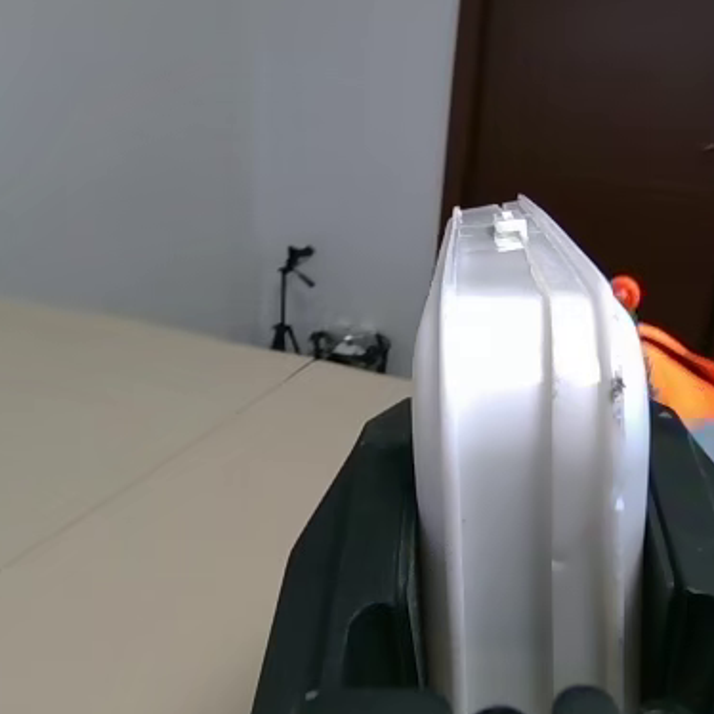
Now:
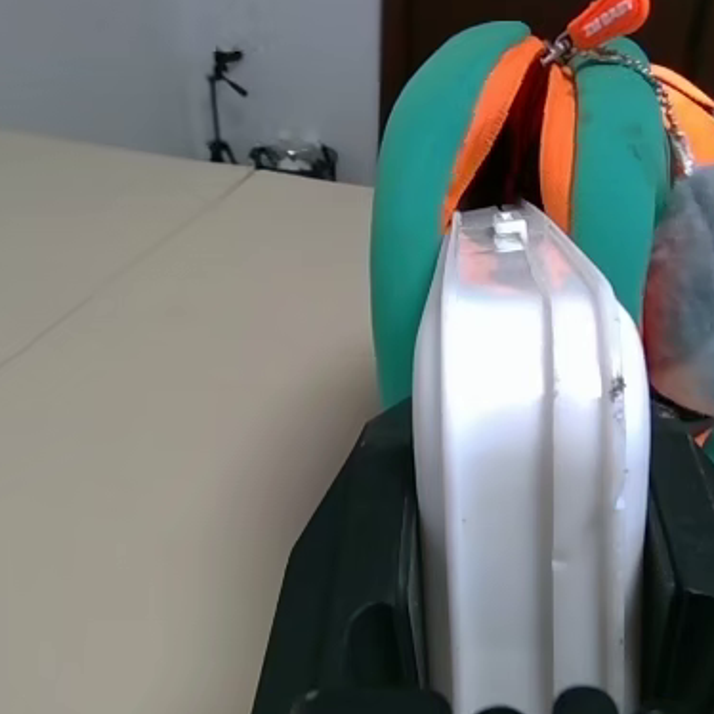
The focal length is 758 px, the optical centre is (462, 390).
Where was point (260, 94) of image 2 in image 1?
[325, 285]
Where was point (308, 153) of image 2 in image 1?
[363, 339]
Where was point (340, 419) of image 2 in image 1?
hidden
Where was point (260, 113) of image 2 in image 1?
[324, 302]
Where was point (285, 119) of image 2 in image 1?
[346, 308]
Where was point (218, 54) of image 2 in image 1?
[292, 249]
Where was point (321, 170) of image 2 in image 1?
[374, 356]
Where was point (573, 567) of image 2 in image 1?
moved
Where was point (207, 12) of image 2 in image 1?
[287, 215]
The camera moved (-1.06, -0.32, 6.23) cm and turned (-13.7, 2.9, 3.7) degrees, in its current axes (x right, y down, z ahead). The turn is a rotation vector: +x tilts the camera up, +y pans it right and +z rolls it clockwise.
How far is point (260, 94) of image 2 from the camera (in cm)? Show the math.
Match in image 1: (325, 285)
Lens distortion: small
Without the rotation = (325, 285) rotated by (13.7, -2.9, -3.7) degrees = (261, 99)
Shift in y = 99 - 94 = 5 px, too small to triangulate
Depth by eye ≈ 212.1 cm
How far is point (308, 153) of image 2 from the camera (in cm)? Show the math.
Match in image 1: (363, 339)
Lens distortion: small
Without the rotation = (363, 339) rotated by (13.7, -2.9, -3.7) degrees = (309, 157)
Shift in y = 157 - 153 = 4 px, too small to triangulate
Depth by eye ≈ 218.1 cm
